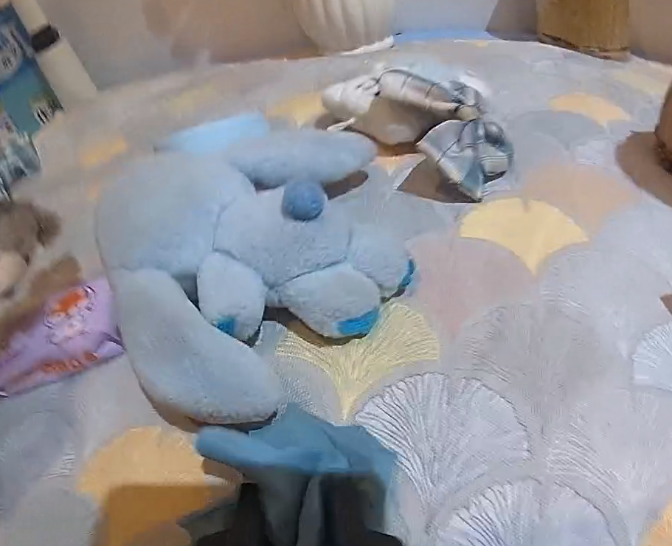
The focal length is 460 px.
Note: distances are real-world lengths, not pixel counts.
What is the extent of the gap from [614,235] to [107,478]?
0.226 m

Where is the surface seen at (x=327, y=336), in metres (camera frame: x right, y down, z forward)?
(-0.003, 0.022, 0.156)

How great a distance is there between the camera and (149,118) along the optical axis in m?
0.379

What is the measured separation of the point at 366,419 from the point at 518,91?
25.0cm

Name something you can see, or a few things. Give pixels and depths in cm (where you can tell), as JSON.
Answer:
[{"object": "fluffy pale-blue plush toy", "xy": [243, 243], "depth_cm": 15.8}, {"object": "limp blue cloth", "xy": [295, 450]}]

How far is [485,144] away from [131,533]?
0.712ft

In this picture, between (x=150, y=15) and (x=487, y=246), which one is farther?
(x=150, y=15)

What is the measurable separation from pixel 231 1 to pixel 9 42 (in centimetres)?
29.0

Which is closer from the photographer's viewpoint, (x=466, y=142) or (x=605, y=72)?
(x=466, y=142)

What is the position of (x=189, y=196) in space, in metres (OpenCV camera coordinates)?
(-0.053, -0.030, 0.163)

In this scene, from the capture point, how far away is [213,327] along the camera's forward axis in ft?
0.457

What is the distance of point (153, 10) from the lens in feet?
1.482

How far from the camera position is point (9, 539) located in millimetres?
121

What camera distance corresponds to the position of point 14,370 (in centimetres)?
16.7

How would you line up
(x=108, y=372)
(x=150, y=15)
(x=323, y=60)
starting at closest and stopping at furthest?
(x=108, y=372), (x=323, y=60), (x=150, y=15)

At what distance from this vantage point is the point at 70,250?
0.826 ft

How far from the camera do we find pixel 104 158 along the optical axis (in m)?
0.346

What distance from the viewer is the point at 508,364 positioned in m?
0.140
